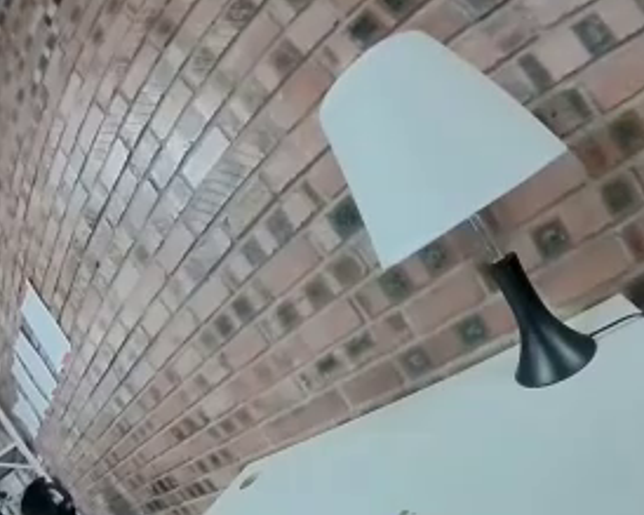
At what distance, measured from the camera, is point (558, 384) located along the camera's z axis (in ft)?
1.033

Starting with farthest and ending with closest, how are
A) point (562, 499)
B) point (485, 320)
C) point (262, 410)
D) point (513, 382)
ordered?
1. point (262, 410)
2. point (485, 320)
3. point (513, 382)
4. point (562, 499)

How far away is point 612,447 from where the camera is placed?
194 millimetres

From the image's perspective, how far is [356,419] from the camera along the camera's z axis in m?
0.590

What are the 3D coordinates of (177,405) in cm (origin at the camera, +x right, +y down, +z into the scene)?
(-37.7, 36.5, 81.1)

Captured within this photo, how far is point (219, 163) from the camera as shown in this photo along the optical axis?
622mm

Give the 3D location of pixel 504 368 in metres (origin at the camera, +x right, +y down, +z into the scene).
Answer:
(0.243, 0.133, 0.428)

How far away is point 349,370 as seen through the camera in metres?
0.588

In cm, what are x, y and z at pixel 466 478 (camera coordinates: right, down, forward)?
(13.7, 19.0, 26.6)

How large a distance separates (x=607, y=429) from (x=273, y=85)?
0.594 m

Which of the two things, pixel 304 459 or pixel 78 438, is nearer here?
pixel 304 459

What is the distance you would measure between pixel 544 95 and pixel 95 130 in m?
0.834

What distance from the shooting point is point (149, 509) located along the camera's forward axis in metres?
1.062

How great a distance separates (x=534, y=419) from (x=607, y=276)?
0.247 meters

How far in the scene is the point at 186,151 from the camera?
25.46 inches

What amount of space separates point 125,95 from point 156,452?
0.972 meters

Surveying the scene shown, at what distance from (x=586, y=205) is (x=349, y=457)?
469mm

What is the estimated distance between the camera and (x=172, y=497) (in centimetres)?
94.8

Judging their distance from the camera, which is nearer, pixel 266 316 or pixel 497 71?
pixel 497 71

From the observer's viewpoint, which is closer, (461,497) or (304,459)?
(461,497)

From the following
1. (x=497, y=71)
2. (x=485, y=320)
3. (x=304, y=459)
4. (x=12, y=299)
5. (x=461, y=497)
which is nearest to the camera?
(x=461, y=497)

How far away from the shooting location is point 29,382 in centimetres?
126.7

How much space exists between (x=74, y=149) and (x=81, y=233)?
212mm
